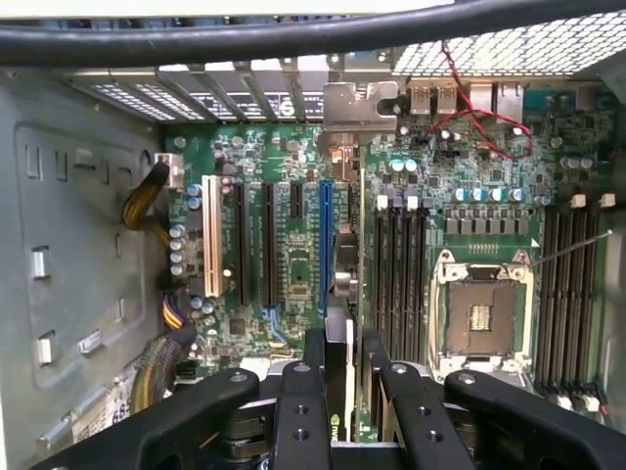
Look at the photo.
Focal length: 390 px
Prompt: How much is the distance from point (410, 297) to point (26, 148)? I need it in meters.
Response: approximately 0.241 meters

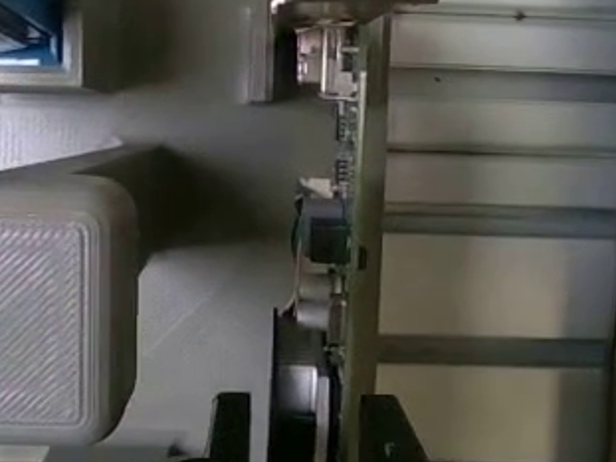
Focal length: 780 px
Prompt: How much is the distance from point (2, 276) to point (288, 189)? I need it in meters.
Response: approximately 0.147 meters

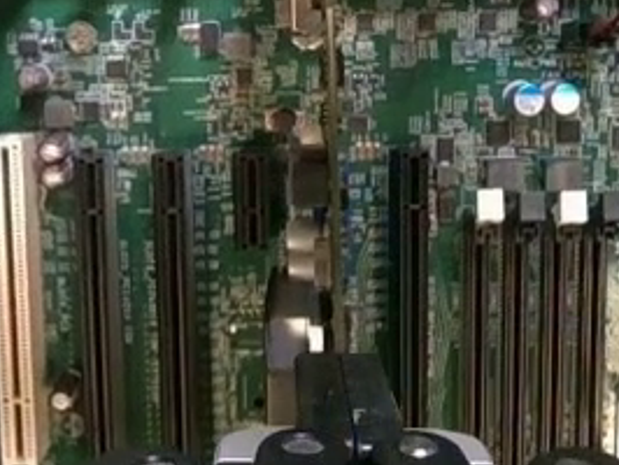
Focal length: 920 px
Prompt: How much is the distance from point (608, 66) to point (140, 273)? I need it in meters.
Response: approximately 0.134 meters

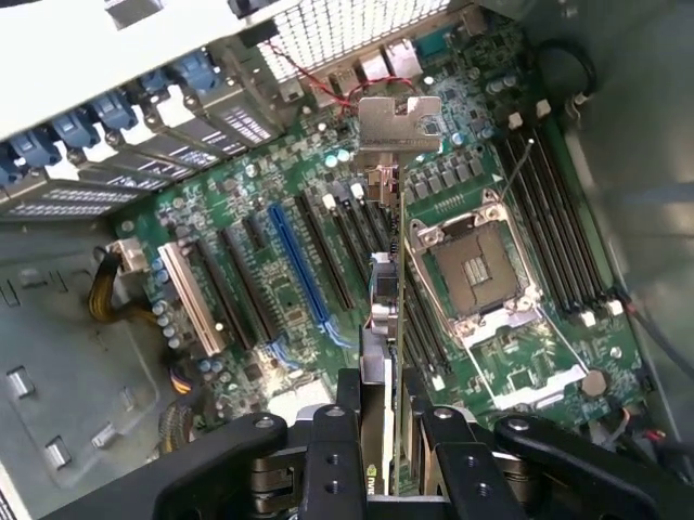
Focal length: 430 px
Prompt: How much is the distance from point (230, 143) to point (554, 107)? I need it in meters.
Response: approximately 0.220 meters

